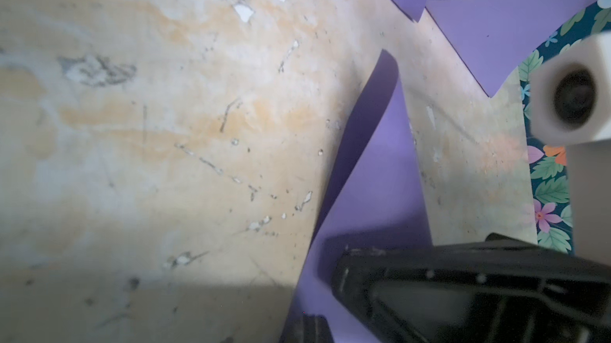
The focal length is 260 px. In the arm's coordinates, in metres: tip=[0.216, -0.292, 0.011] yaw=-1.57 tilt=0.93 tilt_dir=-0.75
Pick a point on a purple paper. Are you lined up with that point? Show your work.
Purple paper: at (373, 212)
Spot straight below the gripper: (304, 324)
Gap right in the image ≈ 0.027 m
Gap up in the image ≈ 0.039 m
Image right, in the arm's axes = (cos(yaw), sin(yaw)) = (cos(-1.57), sin(-1.57)) = (0.001, -1.000)
Image up, in the arm's axes = (-sin(yaw), cos(yaw)) = (1.000, 0.001)
Move = gap right · image right + gap up · image up = 0.027 · (0.001, -1.000) + 0.039 · (1.000, 0.001) = (0.039, -0.027) m
Goal = tip + move = (0.216, -0.292) + (0.039, -0.027) = (0.255, -0.319) m
Length of the move = √(0.039² + (-0.027)²) = 0.047 m
Lined up (within 0.02 m)? 0.047 ≥ 0.02, so no
